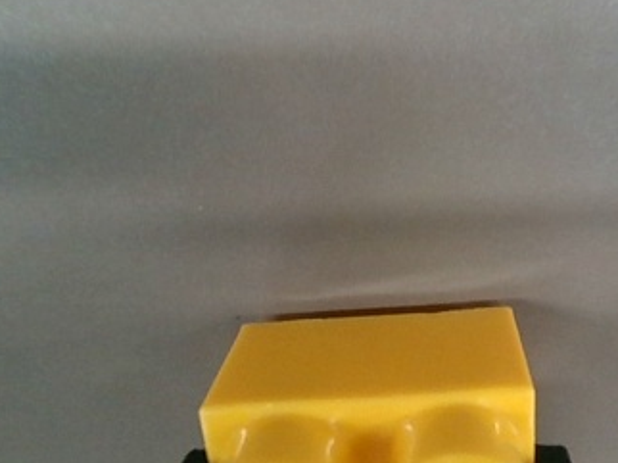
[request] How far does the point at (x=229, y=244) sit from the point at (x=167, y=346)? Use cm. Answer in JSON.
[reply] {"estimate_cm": 3.1}
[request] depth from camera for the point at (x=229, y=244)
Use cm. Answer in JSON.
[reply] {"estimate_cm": 17.8}
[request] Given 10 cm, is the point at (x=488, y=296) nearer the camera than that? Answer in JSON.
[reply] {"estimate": false}
